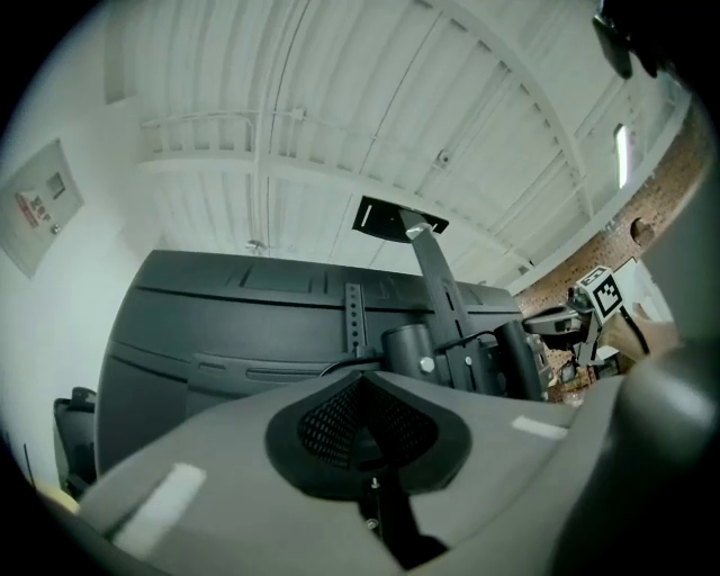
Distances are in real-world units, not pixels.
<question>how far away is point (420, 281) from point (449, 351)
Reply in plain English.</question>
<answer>From point (449, 351) to point (420, 281) it is 25.1 cm.</answer>
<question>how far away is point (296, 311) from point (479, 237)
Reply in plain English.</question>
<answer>From point (479, 237) to point (296, 311) it is 223.5 cm.</answer>
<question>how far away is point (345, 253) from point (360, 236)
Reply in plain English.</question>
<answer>From point (360, 236) to point (345, 253) it is 31.3 cm.</answer>
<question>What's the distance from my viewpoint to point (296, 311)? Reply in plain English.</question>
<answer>The camera is separated from point (296, 311) by 27.0 cm.</answer>
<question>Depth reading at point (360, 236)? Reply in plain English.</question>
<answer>In this image, the depth of point (360, 236) is roughly 185.7 cm.</answer>
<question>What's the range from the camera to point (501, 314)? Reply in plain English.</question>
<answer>The distance between the lens and point (501, 314) is 43.6 cm.</answer>
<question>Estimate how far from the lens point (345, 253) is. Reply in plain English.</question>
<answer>Point (345, 253) is at a depth of 206.6 cm.</answer>
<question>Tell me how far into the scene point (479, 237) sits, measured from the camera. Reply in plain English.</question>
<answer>The camera is separated from point (479, 237) by 174.6 cm.</answer>
